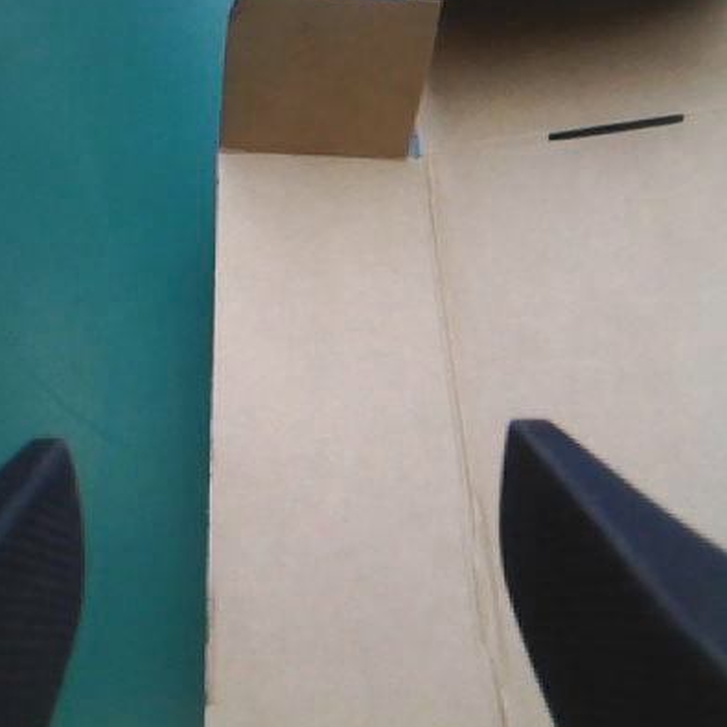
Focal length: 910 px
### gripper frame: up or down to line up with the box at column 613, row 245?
For pointing at the box at column 613, row 245, the required vertical shift in the gripper's frame is down.

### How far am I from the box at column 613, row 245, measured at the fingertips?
Measured at the fingertips, my distance to the box is 31.6 cm.

